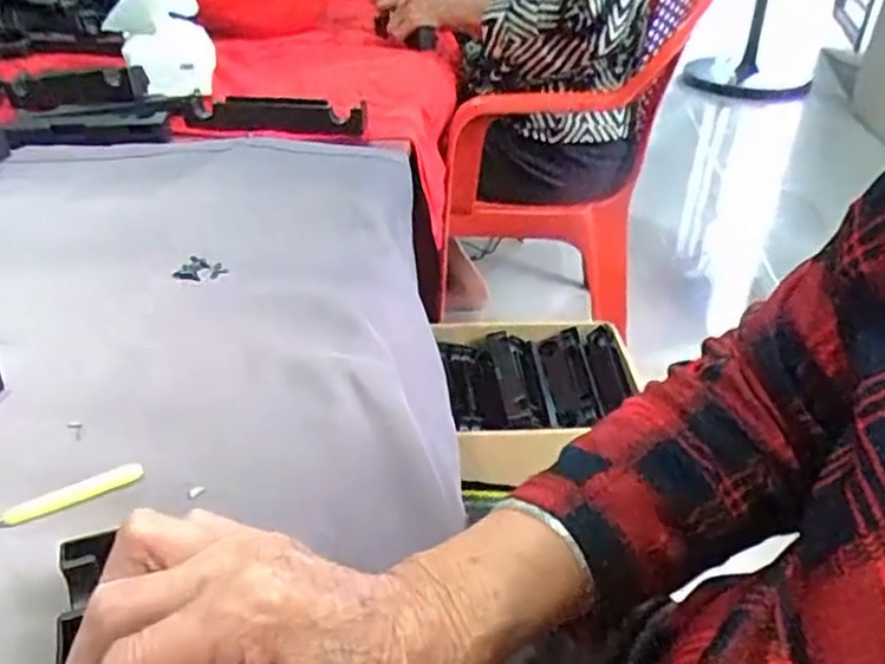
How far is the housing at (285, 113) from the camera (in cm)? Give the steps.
Edge pixels: (183, 111), (366, 119)
Real span: about 18.7 cm
Apparent span = sqrt((366 - 183)^2 + (119 - 111)^2) = 183 px
Focal length: about 740 px
Distance from the camera = focal length * real span / apparent span = 740 * 18.7 / 183 = 75.6 cm
